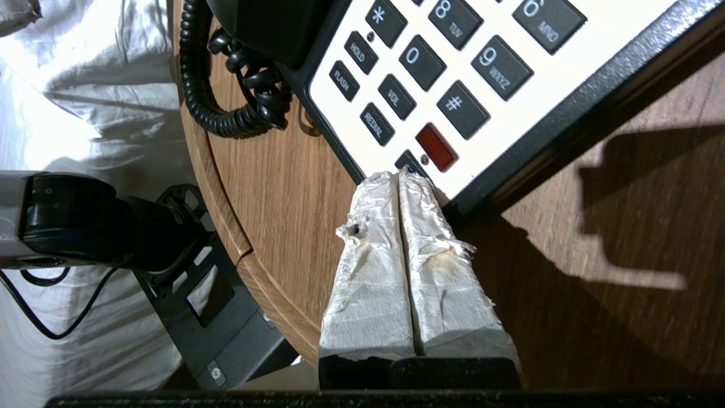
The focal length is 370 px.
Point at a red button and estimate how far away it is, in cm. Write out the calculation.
Pixel: (442, 154)
Edge pixels: (421, 129), (450, 165)
Apparent size = √((450 − 421)² + (165 − 129)²) = 46 px
True size ≈ 1.4 cm
Distance = focal length × true size ÷ apparent size = 370 × 1.4 ÷ 46 = 11.3 cm
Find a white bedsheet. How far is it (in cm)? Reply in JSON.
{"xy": [92, 120], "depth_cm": 40.8}
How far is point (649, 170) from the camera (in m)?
0.11
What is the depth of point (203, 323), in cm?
43.6
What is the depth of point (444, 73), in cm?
10.6
